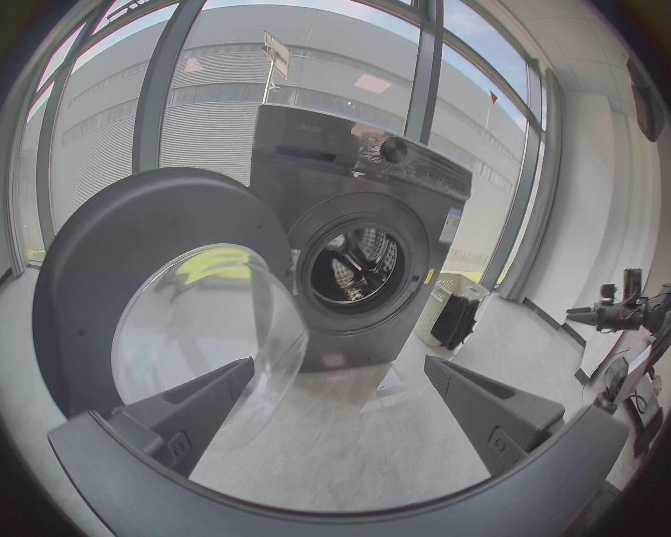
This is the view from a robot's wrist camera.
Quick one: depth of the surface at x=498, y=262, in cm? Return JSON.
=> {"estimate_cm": 158}
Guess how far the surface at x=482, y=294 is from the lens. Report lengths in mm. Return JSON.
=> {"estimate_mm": 914}
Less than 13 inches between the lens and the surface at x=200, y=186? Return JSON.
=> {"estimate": true}
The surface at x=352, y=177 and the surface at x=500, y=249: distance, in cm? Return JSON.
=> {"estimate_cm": 213}
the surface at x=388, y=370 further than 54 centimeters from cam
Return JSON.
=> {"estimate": true}
